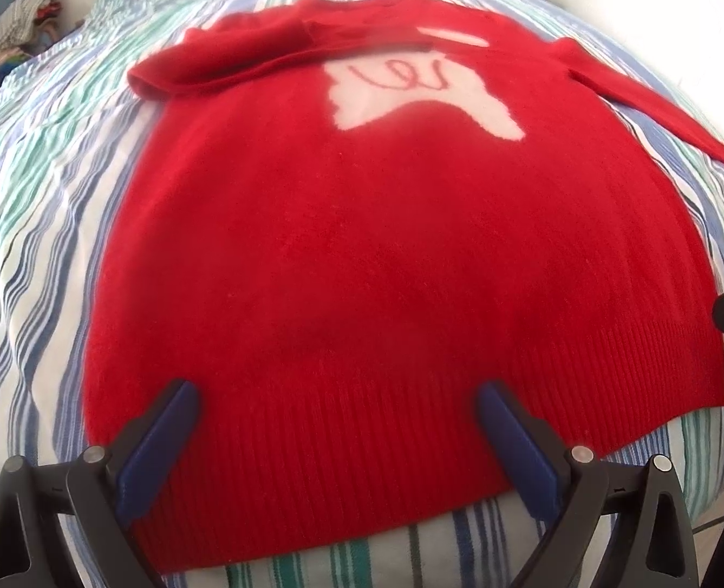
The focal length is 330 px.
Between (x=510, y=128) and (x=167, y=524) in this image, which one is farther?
(x=510, y=128)

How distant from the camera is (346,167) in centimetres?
13.9

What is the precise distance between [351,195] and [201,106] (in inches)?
5.39

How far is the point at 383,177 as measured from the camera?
0.14 metres

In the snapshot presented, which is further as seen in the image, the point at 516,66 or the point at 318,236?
the point at 516,66

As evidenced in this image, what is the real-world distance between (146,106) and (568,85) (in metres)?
0.35

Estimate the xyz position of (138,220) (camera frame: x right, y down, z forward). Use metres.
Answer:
(-0.099, -0.033, 0.123)

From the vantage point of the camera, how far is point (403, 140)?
149 millimetres

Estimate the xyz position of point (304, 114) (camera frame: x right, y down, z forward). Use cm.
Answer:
(-3.0, -9.8, 16.2)

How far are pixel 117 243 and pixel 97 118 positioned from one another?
17.7cm

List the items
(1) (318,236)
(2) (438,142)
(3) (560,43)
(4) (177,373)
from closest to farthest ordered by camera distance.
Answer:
(4) (177,373)
(1) (318,236)
(2) (438,142)
(3) (560,43)

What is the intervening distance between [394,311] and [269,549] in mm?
85

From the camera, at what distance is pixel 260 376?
0.10 metres

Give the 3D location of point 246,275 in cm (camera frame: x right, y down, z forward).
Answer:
(-4.1, -0.7, 11.3)

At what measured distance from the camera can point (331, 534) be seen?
7.7 cm

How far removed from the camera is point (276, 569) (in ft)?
0.23

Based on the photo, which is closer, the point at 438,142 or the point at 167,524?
the point at 167,524

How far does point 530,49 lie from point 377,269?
0.33 meters

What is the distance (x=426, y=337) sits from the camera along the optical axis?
0.341 ft

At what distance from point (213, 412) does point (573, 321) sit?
0.13 metres

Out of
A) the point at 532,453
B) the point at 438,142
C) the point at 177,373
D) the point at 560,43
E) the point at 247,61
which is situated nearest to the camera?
the point at 532,453

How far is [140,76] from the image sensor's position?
0.534 ft

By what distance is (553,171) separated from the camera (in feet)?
0.47
